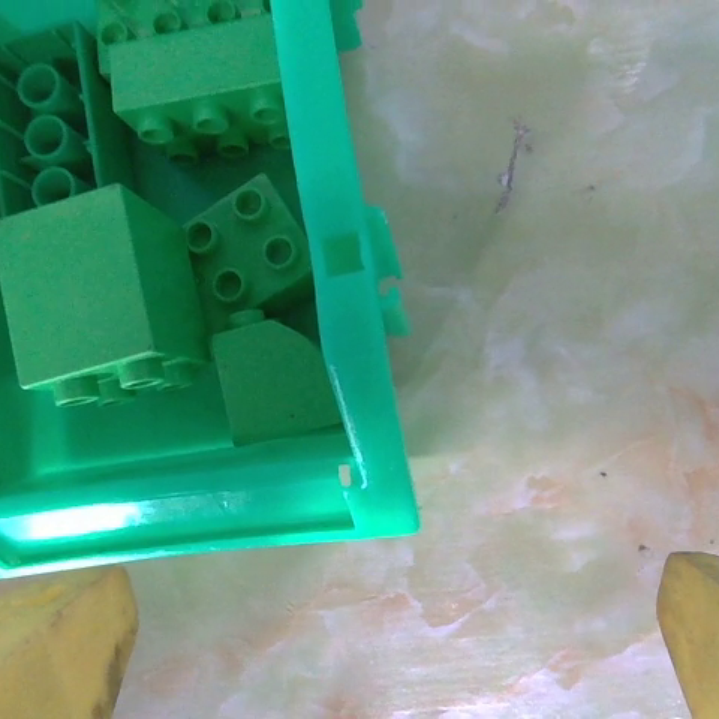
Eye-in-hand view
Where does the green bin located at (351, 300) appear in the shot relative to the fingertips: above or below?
above
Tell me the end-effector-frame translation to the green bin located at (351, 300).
left 0.7 cm / up 4.0 cm / forward 2.3 cm
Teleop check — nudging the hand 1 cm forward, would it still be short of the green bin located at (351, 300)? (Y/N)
Y
